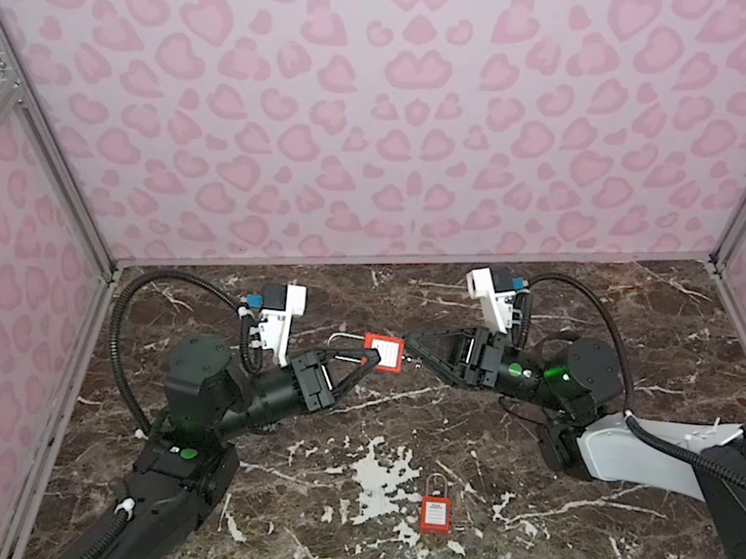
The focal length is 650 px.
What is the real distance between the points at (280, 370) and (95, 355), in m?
0.565
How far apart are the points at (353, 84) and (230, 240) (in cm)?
40.2
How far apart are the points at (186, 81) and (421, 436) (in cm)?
65.2
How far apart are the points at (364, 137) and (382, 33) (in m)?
0.176
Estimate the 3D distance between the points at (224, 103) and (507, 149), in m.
0.467
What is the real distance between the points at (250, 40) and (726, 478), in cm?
83.1
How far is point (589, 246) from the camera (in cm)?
125.8
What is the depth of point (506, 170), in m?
1.120
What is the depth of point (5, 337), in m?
0.977
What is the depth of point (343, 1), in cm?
90.9
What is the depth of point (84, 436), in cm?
100.1
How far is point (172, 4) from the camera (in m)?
0.905
